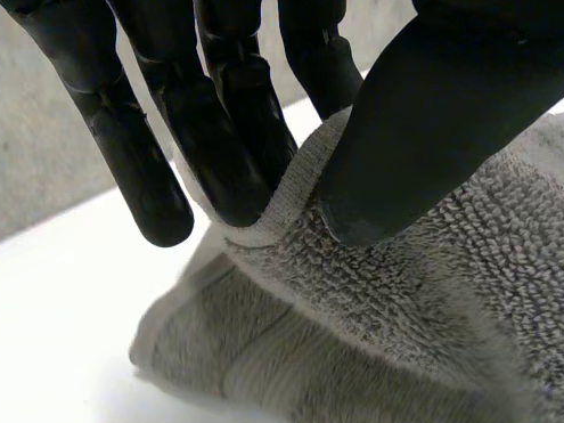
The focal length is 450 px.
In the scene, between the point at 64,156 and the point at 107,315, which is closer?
the point at 107,315

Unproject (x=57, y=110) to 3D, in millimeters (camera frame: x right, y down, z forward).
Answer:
(-278, -125, 564)

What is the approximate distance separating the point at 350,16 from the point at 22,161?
1.810ft

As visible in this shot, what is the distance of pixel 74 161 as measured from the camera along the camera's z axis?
588 mm

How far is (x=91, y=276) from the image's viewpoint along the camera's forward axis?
1.390ft

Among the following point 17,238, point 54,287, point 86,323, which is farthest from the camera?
point 17,238

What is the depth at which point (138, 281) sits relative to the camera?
0.390 m

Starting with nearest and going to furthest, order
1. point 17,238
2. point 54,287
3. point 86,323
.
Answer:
1. point 86,323
2. point 54,287
3. point 17,238

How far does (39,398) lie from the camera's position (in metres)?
0.282

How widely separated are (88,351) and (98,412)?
0.072m

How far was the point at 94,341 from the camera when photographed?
0.327 meters

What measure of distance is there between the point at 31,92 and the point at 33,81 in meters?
0.014

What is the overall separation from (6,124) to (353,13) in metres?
0.554

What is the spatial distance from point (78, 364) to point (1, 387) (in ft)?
0.181

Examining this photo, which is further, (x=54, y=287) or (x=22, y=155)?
(x=22, y=155)

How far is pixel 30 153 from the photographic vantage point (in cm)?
55.9

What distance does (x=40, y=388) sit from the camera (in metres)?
0.292

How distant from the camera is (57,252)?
49.3cm

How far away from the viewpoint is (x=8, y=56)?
524 millimetres

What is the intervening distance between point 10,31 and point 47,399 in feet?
1.418

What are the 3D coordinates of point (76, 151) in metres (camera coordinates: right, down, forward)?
(-0.265, -0.078, 0.588)

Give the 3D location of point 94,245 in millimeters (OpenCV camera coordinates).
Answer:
(-201, 37, 482)
